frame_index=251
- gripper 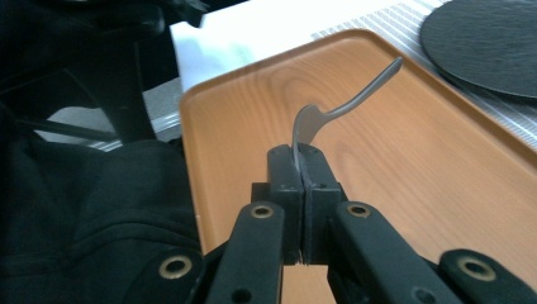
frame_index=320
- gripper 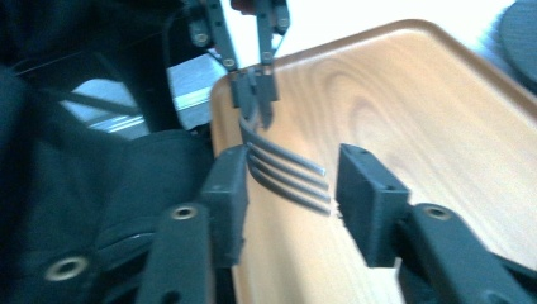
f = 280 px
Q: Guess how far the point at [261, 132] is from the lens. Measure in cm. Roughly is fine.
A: Approx. 27 cm
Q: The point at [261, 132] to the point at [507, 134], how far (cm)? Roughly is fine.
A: Approx. 21 cm
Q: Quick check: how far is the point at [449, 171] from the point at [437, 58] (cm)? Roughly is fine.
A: Approx. 14 cm
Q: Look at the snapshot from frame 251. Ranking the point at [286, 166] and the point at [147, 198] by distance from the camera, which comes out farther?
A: The point at [147, 198]
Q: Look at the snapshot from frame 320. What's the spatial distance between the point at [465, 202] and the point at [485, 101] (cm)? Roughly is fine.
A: Approx. 10 cm
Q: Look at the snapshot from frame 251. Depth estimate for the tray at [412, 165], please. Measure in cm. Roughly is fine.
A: Approx. 23 cm
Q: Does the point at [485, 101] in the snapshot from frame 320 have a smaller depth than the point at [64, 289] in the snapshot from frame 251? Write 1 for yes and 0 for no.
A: 0
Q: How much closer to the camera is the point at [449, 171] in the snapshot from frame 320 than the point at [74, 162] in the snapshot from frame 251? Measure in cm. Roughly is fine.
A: 10 cm
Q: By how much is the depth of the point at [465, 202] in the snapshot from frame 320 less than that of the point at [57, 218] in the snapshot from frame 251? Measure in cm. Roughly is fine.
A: 5 cm
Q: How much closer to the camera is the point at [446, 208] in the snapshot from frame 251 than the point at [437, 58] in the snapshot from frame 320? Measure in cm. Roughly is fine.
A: 8 cm
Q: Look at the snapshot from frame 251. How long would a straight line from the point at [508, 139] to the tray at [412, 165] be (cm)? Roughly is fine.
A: Approx. 8 cm
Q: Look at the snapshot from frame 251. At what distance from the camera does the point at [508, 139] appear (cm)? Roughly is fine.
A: Approx. 22 cm
